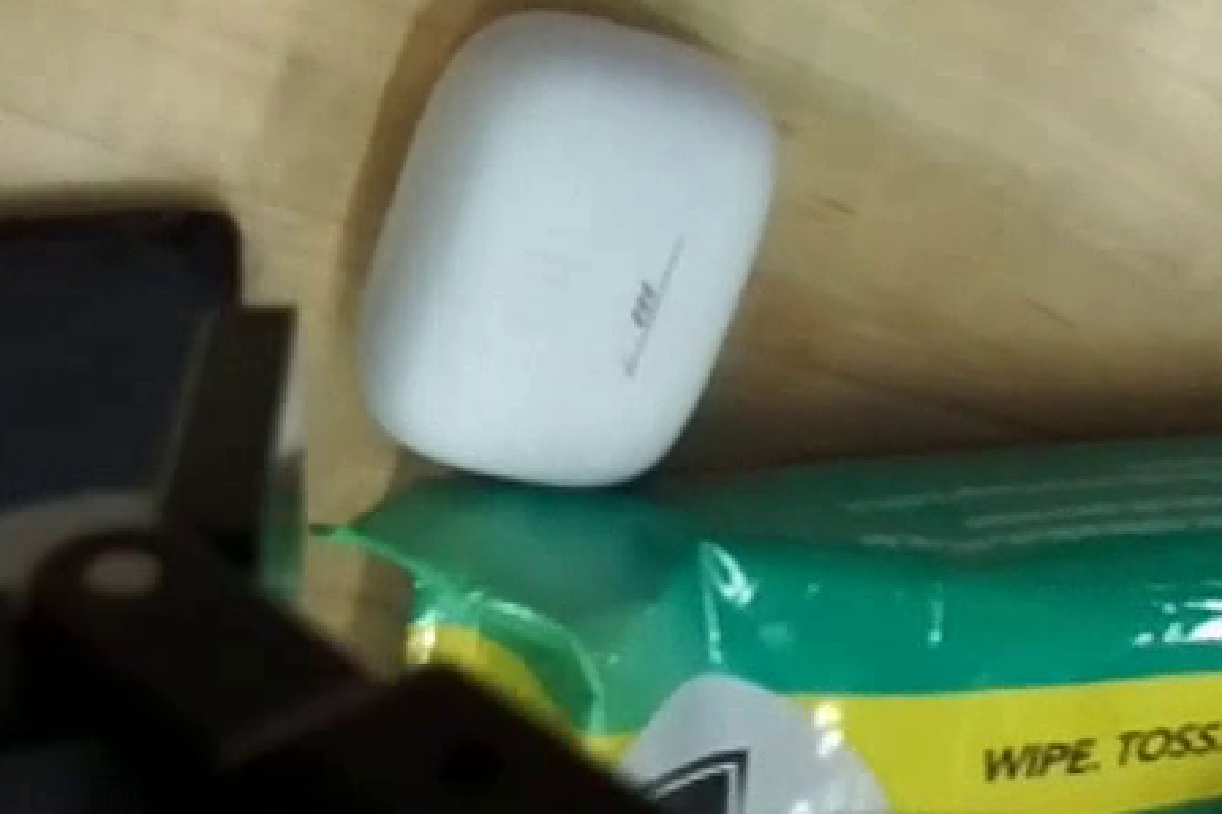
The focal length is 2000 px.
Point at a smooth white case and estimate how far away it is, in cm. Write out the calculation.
Location: (583, 181)
Edges: (491, 475), (639, 31)
Apparent size = sqrt((639 - 491)^2 + (475 - 31)^2) = 468 px
Physical size ≈ 6.2 cm
Depth = focal length * physical size / apparent size = 2000 * 6.2 / 468 = 26.5 cm
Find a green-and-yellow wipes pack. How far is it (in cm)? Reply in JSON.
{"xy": [1019, 638], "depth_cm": 26.6}
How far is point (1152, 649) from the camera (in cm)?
27.1
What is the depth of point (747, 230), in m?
0.258
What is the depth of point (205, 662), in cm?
10.7
